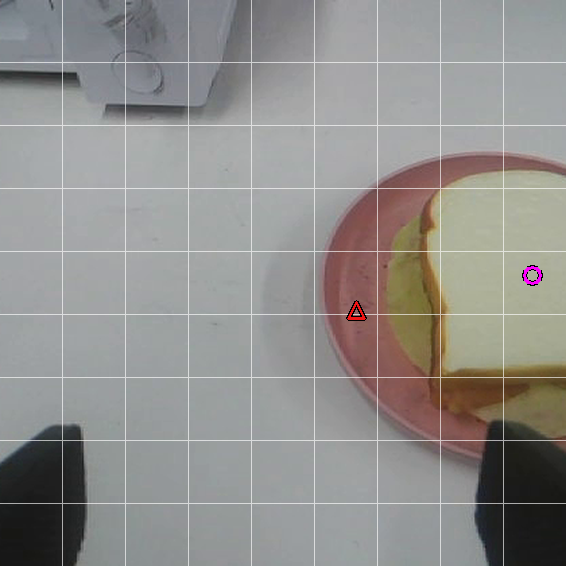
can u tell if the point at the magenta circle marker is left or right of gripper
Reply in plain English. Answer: Right, I think.
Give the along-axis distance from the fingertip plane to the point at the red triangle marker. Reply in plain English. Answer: Something like 264 mm.
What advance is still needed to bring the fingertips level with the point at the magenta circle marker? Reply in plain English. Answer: 228 mm.
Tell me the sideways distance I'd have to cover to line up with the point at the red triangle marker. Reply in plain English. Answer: About 50 mm to the right.
